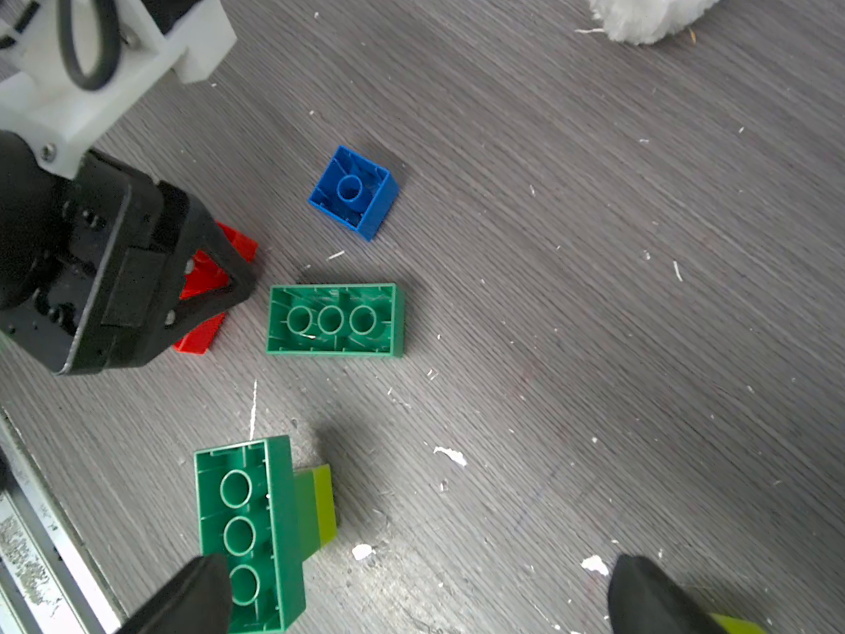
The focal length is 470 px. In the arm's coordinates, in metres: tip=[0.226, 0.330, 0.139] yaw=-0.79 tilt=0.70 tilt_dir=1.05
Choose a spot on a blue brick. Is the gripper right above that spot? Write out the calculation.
Blue brick: at (357, 189)
Spot straight below the gripper: (491, 487)
Offset right in the picture ≈ -0.064 m
Offset up in the picture ≈ 0.135 m
Picture right, in the arm's axes = (cos(yaw), sin(yaw)) = (cos(-0.79), sin(-0.79)) = (0.704, -0.710)
Picture up, in the arm's axes = (-sin(yaw), cos(yaw)) = (0.710, 0.704)
Move = offset right × picture right + offset up × picture up = -0.064 × (0.704, -0.710) + 0.135 × (0.710, 0.704) = (0.051, 0.140) m
New position = tip + move = (0.226, 0.330) + (0.051, 0.140) = (0.277, 0.470) m
Distance to move = √(0.051² + 0.140²) = 0.149 m
Lined up (within 0.02 m)? 0.149 ≥ 0.02, so no
